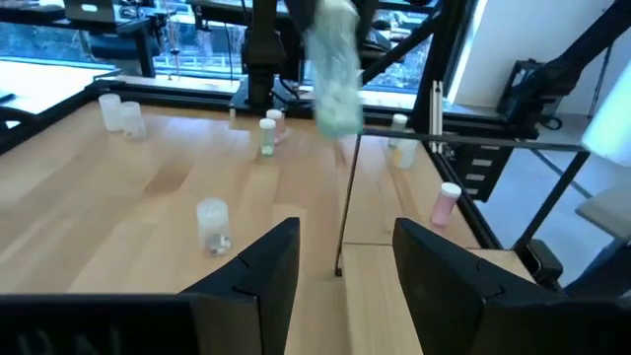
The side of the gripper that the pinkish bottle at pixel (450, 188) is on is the right.
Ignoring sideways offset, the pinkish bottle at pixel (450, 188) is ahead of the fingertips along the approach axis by 30.2 centimeters.
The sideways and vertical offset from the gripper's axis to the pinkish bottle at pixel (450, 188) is 16.5 centimeters right and 10.0 centimeters down.
